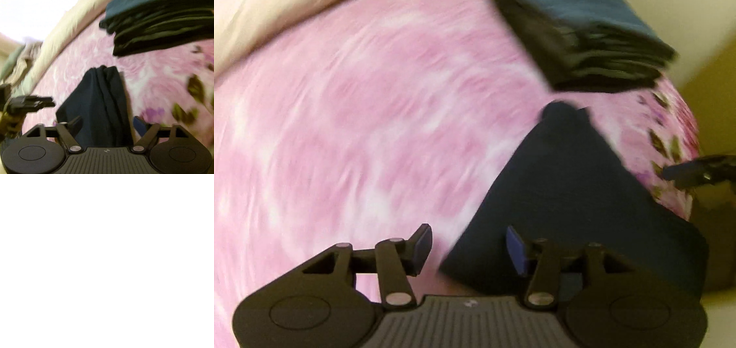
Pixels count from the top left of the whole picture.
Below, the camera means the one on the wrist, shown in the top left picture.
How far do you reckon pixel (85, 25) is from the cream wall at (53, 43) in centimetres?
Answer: That's roughly 25.9 centimetres.
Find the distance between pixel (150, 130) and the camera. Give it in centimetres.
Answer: It's about 7.5 centimetres away.
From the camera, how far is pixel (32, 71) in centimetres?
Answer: About 75.1 centimetres from the camera.
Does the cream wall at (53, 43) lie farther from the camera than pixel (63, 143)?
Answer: Yes
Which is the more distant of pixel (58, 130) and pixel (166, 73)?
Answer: The farther one is pixel (166, 73).
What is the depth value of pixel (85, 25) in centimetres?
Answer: The depth is 55.8 centimetres.
